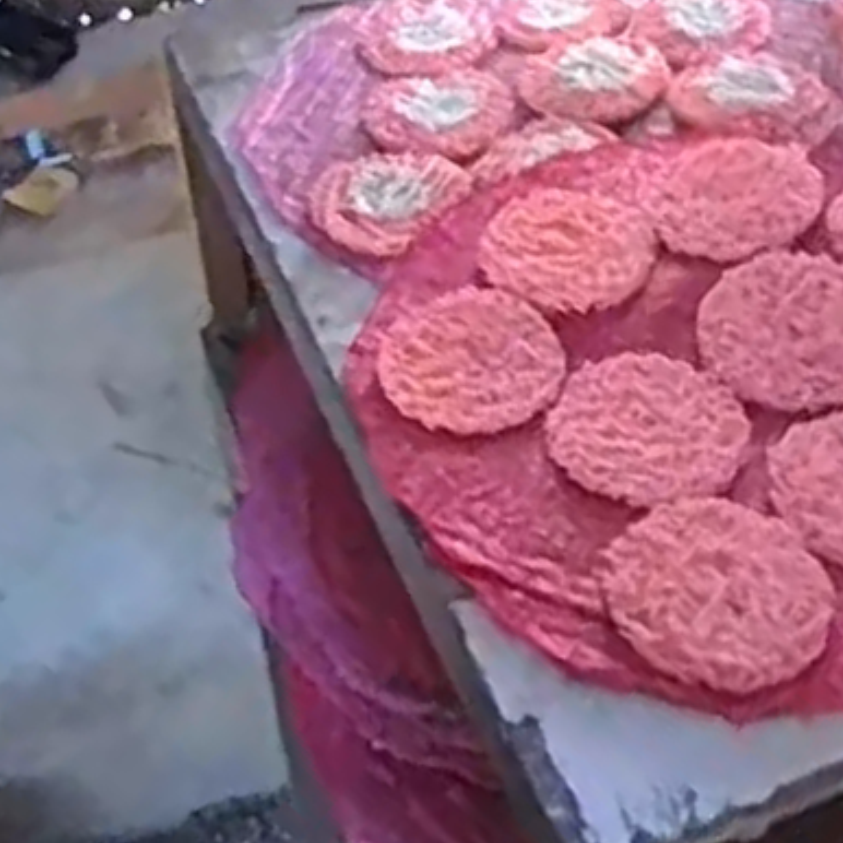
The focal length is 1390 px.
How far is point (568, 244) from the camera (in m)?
0.671
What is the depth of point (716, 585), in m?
0.511
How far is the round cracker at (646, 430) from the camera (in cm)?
58.3
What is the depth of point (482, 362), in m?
0.618
